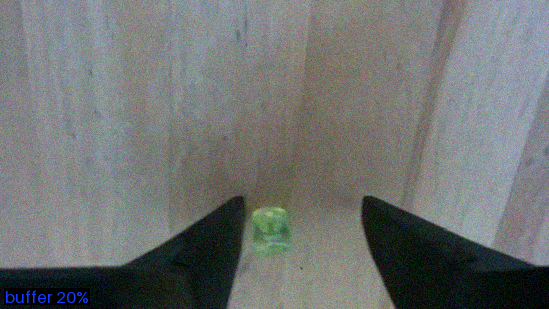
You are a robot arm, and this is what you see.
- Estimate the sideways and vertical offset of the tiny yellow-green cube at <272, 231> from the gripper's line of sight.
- 1.2 cm to the left / 1.0 cm down
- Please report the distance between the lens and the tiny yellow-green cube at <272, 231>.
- 11.0 cm
